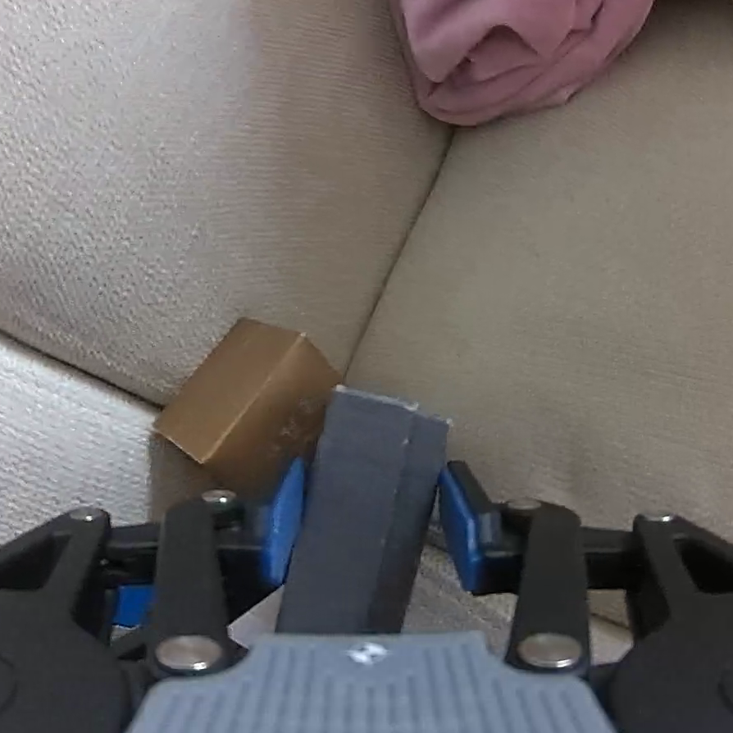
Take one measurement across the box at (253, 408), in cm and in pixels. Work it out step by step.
Physical span ~ 5.6 cm
Edge pixels: (205, 468), (309, 342)
Span in the image = sqrt((309 - 205)**2 + (468 - 342)**2) = 163 px
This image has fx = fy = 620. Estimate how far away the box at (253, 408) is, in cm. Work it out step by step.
Depth = focal length * physical span / span in the image = 620 * 5.6 / 163 = 21.3 cm
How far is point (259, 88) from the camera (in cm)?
22.3
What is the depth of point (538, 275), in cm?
22.9
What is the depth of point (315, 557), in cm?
12.0
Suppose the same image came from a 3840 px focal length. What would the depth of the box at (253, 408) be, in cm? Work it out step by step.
Depth = focal length * physical span / span in the image = 3840 * 5.6 / 163 = 131.9 cm
